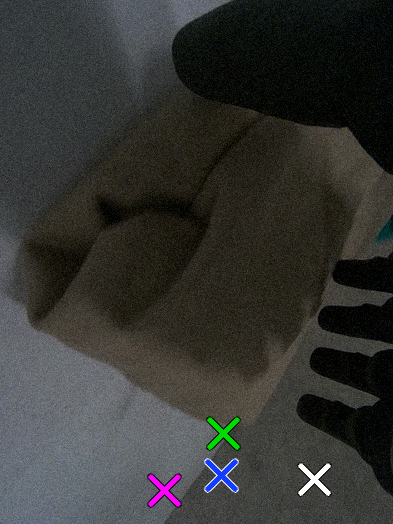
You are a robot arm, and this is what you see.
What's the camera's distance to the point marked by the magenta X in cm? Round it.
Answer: That's 43 centimeters.
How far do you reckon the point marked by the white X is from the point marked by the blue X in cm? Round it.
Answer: Around 17 centimeters.
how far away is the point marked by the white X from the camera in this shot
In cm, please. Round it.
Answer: It's about 57 centimeters away.
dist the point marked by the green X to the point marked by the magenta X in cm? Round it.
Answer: Just about 18 centimeters.
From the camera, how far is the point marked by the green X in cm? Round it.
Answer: The camera is 58 centimeters from the point marked by the green X.
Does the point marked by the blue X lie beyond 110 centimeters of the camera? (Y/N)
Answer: N
